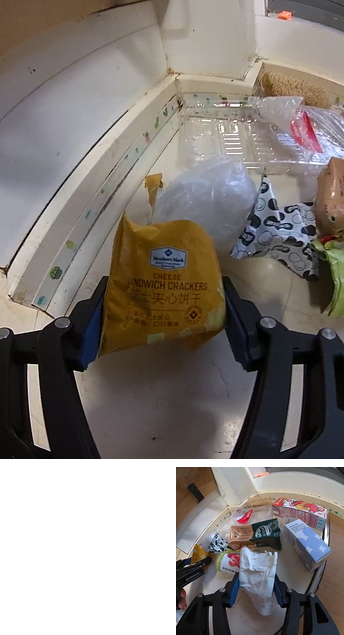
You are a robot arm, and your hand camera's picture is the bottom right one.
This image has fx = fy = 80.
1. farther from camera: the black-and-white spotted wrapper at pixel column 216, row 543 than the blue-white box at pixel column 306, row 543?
yes
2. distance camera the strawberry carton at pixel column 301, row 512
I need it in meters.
Its depth is about 0.140 meters.
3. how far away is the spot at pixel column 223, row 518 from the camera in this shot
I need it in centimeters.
Its depth is about 28.4 centimeters.
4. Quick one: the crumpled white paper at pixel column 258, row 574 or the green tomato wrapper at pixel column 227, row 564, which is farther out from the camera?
I think the green tomato wrapper.
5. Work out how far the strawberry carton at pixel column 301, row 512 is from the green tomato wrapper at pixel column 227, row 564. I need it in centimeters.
18.2 centimeters or so.
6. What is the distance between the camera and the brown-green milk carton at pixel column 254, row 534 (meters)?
Around 0.146 meters.
